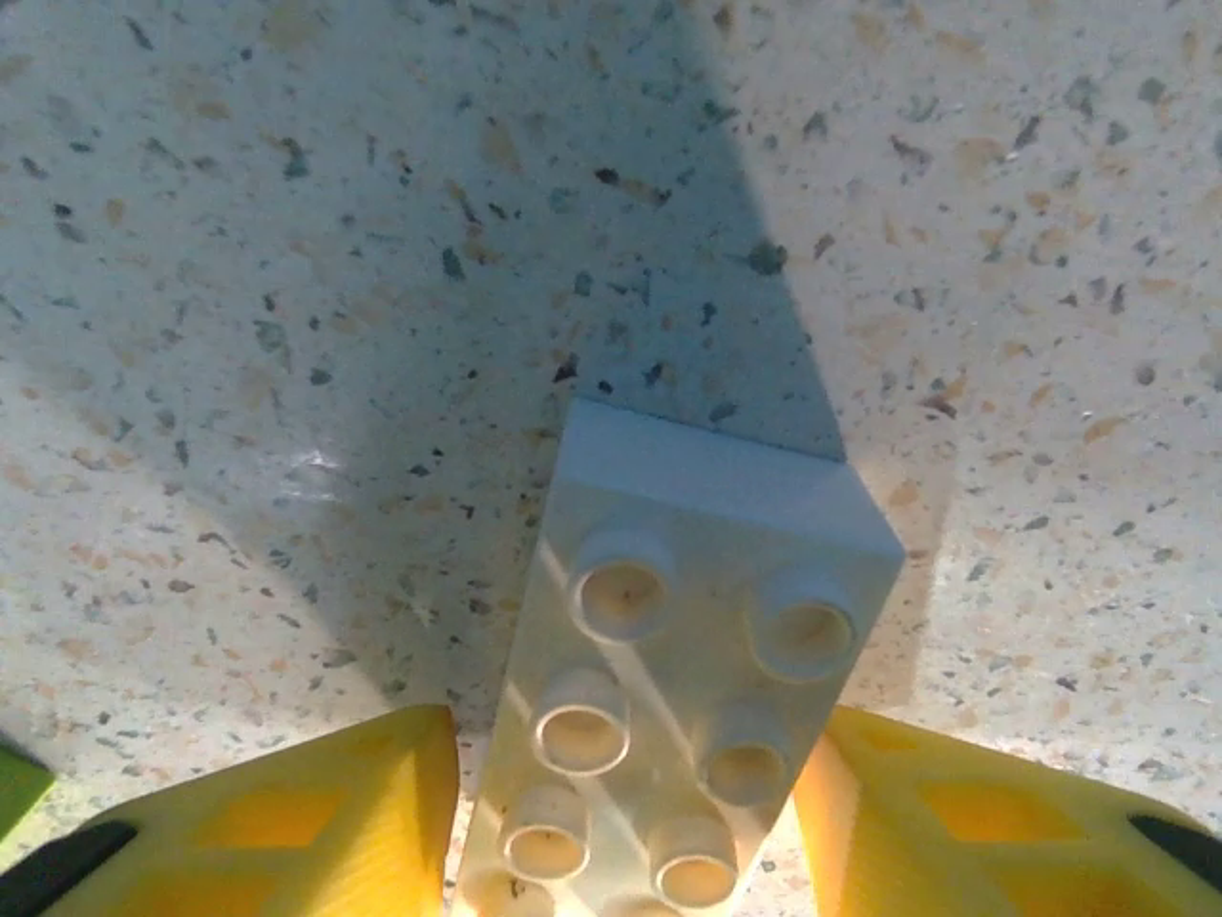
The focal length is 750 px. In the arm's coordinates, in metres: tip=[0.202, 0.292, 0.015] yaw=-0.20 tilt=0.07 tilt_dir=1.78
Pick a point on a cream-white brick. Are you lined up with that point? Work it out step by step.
Cream-white brick: at (678, 650)
Where the gripper would land: (624, 743)
Offset right in the image ≈ 0.006 m
Offset up in the image ≈ 0.026 m
Image right, in the arm's axes = (cos(yaw), sin(yaw)) = (cos(-0.20), sin(-0.20)) = (0.980, -0.199)
Image up, in the arm's axes = (-sin(yaw), cos(yaw)) = (0.199, 0.980)
Move = offset right × image right + offset up × image up = 0.006 × (0.980, -0.199) + 0.026 × (0.199, 0.980) = (0.011, 0.024) m
New position = tip + move = (0.202, 0.292) + (0.011, 0.024) = (0.213, 0.316) m
Distance to move = √(0.011² + 0.024²) = 0.026 m
Lined up (within 0.02 m)? 0.026 ≥ 0.02, so no
